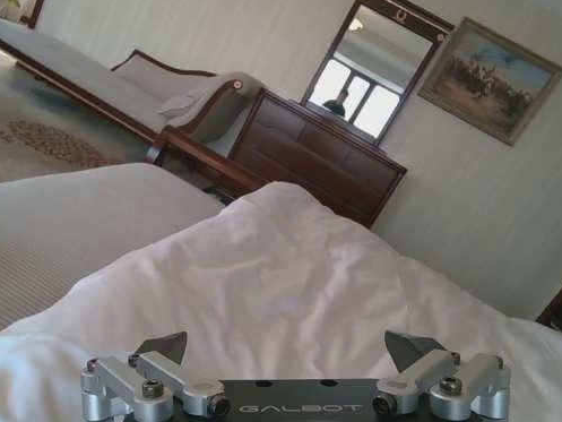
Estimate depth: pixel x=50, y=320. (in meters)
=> 0.38 meters
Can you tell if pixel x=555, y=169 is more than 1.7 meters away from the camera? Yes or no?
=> yes
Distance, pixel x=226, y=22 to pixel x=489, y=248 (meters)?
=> 2.67 meters
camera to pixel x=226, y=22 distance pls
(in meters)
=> 3.51 meters
